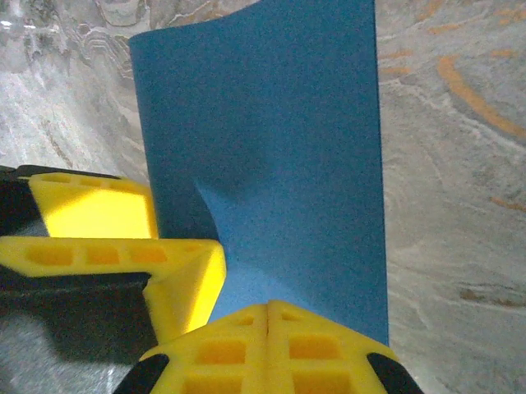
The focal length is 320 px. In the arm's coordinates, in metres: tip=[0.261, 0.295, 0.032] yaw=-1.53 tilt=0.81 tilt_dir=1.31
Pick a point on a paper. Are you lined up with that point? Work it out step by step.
Paper: at (279, 131)
Spot straight below the gripper: (298, 299)
Gap right in the picture ≈ -0.006 m
Gap up in the picture ≈ 0.052 m
Picture right, in the arm's axes = (cos(yaw), sin(yaw)) = (cos(-1.53), sin(-1.53)) = (0.041, -0.999)
Picture up, in the arm's axes = (-sin(yaw), cos(yaw)) = (0.999, 0.041)
Move = gap right × picture right + gap up × picture up = -0.006 × (0.041, -0.999) + 0.052 × (0.999, 0.041) = (0.052, 0.008) m
Target = tip + move = (0.261, 0.295) + (0.052, 0.008) = (0.313, 0.303) m
Length of the move = √(0.052² + 0.008²) = 0.053 m
Lined up (within 0.02 m)? 0.053 ≥ 0.02, so no
